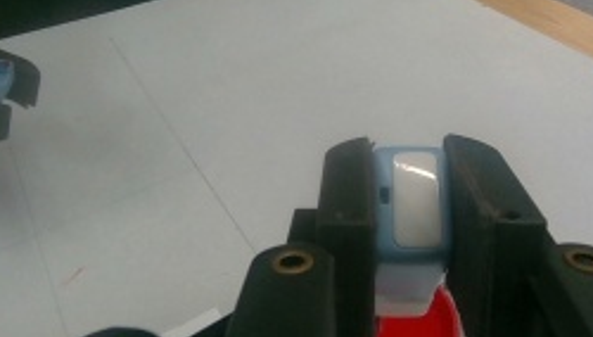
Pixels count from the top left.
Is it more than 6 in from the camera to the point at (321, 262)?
No.
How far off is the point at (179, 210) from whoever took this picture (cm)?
I'd estimate 30.0 cm.
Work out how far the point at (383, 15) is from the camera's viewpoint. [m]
Its depth is about 0.446 m.
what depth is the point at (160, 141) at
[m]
Estimated at 0.347 m.
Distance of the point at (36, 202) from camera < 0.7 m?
Yes.
